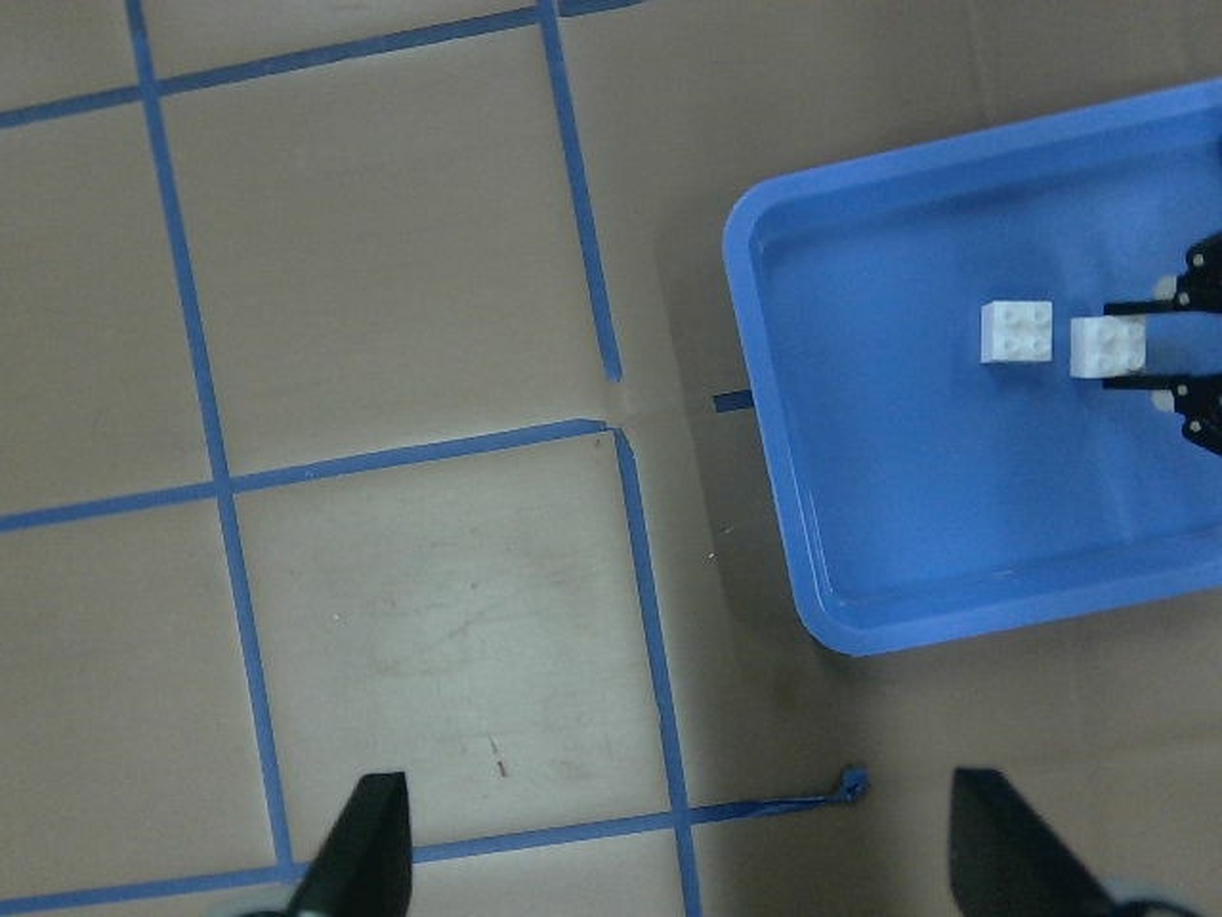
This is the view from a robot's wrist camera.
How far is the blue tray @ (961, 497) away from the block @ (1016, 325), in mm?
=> 103 millimeters
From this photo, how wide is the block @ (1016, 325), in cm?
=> 4 centimeters
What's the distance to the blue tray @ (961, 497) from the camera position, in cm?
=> 52 centimeters
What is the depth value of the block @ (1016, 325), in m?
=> 0.50 meters
